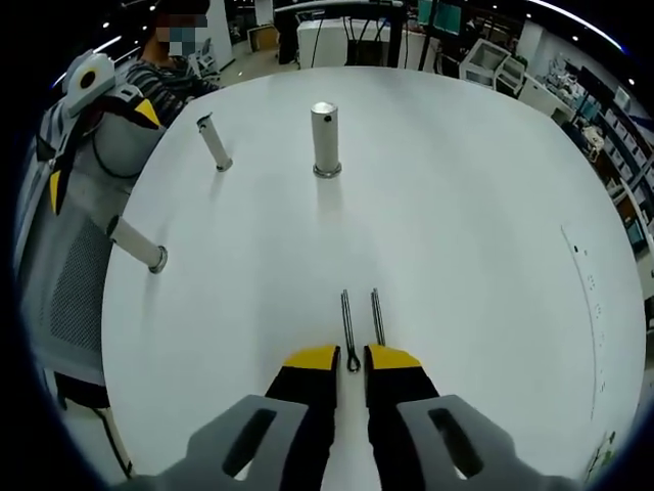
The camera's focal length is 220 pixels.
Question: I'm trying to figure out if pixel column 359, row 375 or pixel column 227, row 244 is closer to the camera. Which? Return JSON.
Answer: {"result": "pixel column 359, row 375"}

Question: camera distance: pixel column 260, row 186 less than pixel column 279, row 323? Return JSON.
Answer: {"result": false}

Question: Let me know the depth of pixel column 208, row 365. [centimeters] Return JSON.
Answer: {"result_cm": 11.3}

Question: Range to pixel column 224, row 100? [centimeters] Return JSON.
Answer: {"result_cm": 28.2}

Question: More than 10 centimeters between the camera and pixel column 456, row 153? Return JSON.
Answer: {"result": true}

